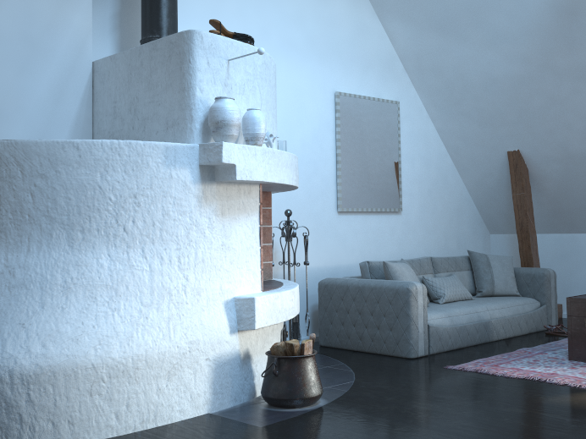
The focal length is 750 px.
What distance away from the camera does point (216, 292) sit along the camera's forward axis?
4.60 m

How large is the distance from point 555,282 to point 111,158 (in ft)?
16.8

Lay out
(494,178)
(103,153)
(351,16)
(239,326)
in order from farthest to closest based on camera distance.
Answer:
(494,178), (351,16), (239,326), (103,153)

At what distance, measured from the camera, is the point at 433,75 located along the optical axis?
26.2ft

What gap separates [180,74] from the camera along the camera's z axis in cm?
463

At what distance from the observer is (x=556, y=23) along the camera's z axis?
6713mm

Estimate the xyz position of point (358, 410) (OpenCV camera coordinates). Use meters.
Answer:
(0.38, 1.12, 4.44)

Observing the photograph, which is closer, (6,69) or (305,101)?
(6,69)

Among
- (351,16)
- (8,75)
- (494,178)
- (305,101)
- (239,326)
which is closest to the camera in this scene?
(239,326)

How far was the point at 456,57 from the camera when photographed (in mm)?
7624

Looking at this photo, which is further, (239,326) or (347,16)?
(347,16)

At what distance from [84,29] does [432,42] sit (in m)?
3.76

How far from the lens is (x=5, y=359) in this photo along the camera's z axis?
12.4 feet

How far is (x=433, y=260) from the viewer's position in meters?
7.42

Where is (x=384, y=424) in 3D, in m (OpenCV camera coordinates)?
(0.50, 1.11, 4.13)

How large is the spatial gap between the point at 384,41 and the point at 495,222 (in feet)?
8.73

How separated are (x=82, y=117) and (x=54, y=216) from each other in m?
1.39

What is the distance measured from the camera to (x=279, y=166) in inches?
195

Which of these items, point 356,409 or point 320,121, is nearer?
point 356,409

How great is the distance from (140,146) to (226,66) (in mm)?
837

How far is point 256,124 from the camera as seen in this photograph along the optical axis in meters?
4.71

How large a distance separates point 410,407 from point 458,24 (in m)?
4.27

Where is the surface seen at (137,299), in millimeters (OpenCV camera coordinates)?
(-862, 440, 4222)
